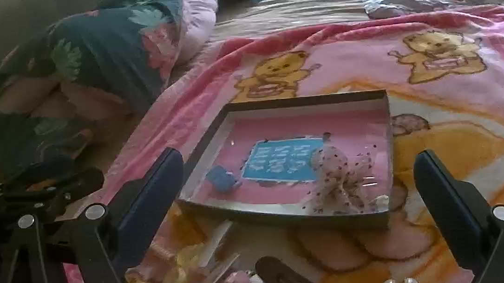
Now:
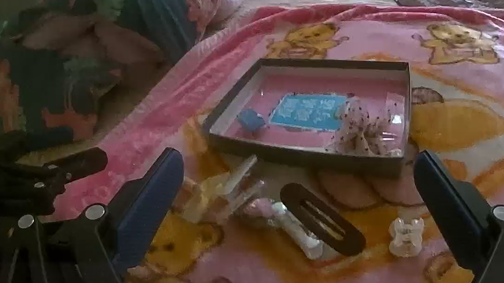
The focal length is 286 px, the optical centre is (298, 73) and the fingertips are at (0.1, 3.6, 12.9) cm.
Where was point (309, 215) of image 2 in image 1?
out of view
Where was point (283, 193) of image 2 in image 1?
[258, 268]
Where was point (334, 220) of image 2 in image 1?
out of view
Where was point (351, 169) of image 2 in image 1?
[333, 226]
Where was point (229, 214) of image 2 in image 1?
out of view
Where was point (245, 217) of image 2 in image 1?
out of view
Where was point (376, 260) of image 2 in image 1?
out of view
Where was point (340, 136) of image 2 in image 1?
[317, 191]
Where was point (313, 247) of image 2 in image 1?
out of view
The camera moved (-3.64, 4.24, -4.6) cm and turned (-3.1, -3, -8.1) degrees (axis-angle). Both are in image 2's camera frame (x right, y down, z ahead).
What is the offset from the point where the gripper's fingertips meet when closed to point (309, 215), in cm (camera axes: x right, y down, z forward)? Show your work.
Same point in image 1: out of view, so can't triangulate
Depth by eye ≈ 26.5 cm
Right of the camera ≈ 1.2 cm
Down from the camera ≈ 14.5 cm
From the fingertips = (right, down, depth) − fingertips = (1.2, 14.5, 26.5) − (0.1, 3.6, 12.9) = (1.1, 10.9, 13.6) cm
Is that point where the fingertips would close? no
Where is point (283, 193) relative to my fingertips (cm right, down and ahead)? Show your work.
Same point in image 1: (258, 268)
Lens distortion: too large to triangulate
Depth by eye ≈ 29.0 cm
Right of the camera ≈ -1.6 cm
Down from the camera ≈ 13.1 cm
From the fingertips = (right, down, depth) − fingertips = (-1.6, 13.1, 29.0) − (0.1, 3.6, 12.9) = (-1.7, 9.5, 16.1) cm
Is that point where the fingertips would close? no
